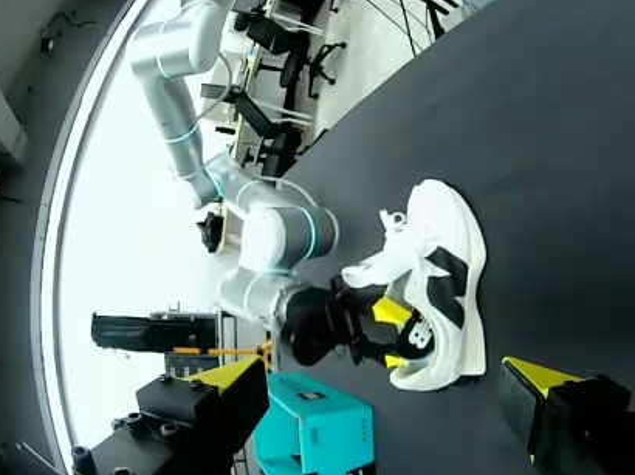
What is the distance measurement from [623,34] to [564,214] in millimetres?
251

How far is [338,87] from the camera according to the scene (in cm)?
280.9

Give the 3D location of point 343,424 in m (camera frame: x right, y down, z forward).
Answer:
(0.033, 0.350, 0.542)

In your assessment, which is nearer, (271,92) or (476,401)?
(476,401)

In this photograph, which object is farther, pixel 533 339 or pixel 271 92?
pixel 271 92

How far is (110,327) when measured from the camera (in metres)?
1.979

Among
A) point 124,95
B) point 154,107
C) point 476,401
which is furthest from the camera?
point 124,95

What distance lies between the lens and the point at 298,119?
337.3 cm

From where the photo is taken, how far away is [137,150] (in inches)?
122.18

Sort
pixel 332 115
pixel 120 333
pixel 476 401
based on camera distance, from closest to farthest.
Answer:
pixel 476 401, pixel 120 333, pixel 332 115

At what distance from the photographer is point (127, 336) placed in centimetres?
199.6

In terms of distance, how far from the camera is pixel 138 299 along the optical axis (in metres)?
2.895

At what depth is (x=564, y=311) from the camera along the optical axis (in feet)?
0.900

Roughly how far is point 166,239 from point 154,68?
2.899m

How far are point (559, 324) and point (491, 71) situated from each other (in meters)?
0.374

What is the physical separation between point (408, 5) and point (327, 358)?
242.9cm

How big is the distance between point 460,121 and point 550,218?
22.4cm

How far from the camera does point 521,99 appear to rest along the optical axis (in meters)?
0.348

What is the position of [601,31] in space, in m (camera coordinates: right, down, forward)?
(0.330, -0.265, 0.225)

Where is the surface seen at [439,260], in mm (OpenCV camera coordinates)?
(149, 29, 382)

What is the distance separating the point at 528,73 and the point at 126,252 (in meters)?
3.445

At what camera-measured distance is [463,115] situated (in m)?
0.446

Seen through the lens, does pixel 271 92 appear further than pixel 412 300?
Yes
